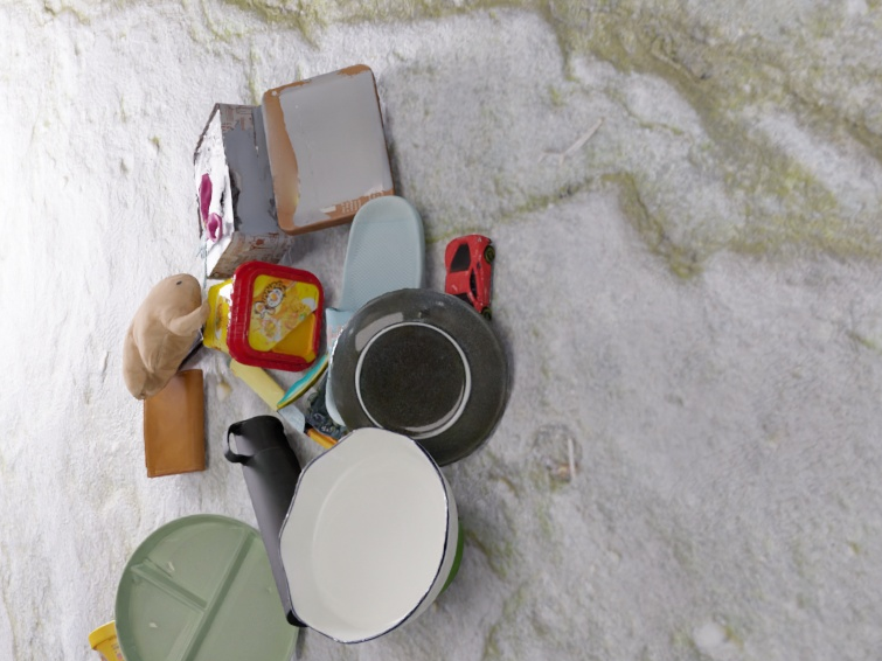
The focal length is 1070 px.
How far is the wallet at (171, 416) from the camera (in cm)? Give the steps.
Edge pixels: (179, 371), (183, 474)
Actual size across the view ≈ 13.2 cm
Apparent size = √((183 - 179)² + (474 - 371)²) = 103 px
Depth = focal length · actual size / apparent size = 1070 · 13.2 / 103 = 137.1 cm
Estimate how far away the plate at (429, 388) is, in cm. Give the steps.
Edge pixels: (338, 337), (506, 404)
Actual size across the view ≈ 17.5 cm
Apparent size = √((506 - 338)² + (404 - 337)²) = 181 px
Depth = focal length · actual size / apparent size = 1070 · 17.5 / 181 = 103.5 cm
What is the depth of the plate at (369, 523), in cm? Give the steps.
Edge pixels: (365, 427), (365, 641)
Actual size across the view ≈ 20.4 cm
Apparent size = 641 - 427 = 214 px
Depth = focal length · actual size / apparent size = 1070 · 20.4 / 214 = 102.0 cm
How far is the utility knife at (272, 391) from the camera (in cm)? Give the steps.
Edge pixels: (231, 360), (306, 428)
Actual size across the view ≈ 11.7 cm
Apparent size = √((306 - 231)² + (428 - 360)²) = 101 px
Depth = focal length · actual size / apparent size = 1070 · 11.7 / 101 = 124.0 cm
